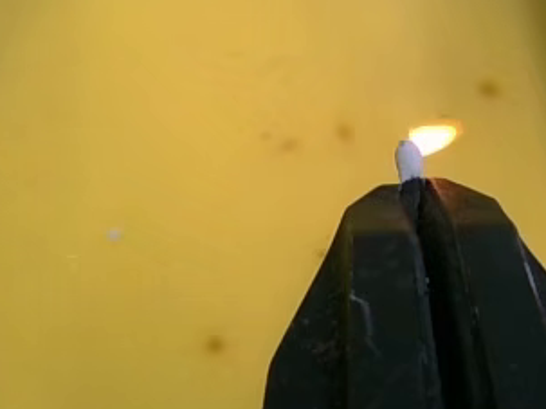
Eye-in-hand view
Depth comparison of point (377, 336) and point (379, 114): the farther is point (379, 114).
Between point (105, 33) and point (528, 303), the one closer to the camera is point (528, 303).
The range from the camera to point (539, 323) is 0.065 meters.
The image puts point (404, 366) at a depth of 0.063 meters.
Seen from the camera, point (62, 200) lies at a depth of 0.136 meters.
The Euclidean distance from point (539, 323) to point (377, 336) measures 0.015 meters.
